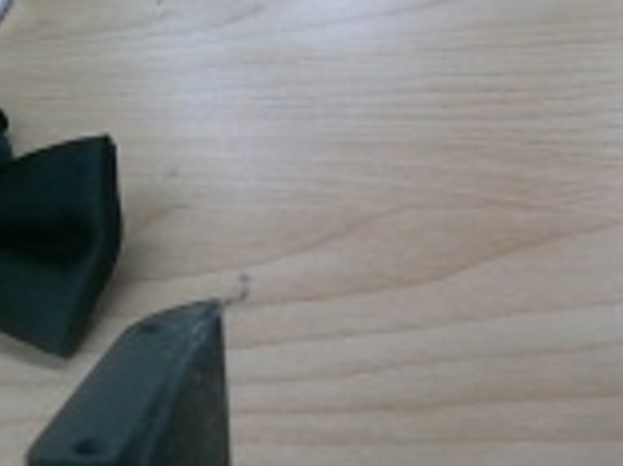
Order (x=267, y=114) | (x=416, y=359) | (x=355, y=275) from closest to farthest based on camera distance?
(x=416, y=359)
(x=355, y=275)
(x=267, y=114)

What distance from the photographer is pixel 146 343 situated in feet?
0.299

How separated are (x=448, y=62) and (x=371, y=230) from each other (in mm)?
66

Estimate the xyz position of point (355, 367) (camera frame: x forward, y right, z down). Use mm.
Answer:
(163, 9, 26)

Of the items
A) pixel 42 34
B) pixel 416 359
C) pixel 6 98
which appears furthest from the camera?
pixel 42 34

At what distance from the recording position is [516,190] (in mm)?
189

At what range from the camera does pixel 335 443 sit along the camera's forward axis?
15.2cm

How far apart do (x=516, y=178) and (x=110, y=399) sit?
0.132 meters

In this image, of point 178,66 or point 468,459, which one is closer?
point 468,459

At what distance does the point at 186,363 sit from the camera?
0.283 feet

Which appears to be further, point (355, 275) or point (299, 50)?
point (299, 50)

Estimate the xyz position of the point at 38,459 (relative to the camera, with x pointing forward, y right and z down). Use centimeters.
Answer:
(7.0, -2.1, 1.8)

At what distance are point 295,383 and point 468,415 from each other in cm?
3.4

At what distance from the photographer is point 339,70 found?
0.244 meters

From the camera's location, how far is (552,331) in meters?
0.157

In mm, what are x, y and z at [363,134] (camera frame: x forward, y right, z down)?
(219, 13, -24)

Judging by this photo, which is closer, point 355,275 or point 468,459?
point 468,459

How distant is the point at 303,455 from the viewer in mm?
151

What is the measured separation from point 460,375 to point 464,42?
115 mm

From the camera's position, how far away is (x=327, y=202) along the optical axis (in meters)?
0.203

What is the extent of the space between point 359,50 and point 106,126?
7.4 centimetres

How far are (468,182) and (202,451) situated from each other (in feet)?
0.398

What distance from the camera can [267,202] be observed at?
20.8cm
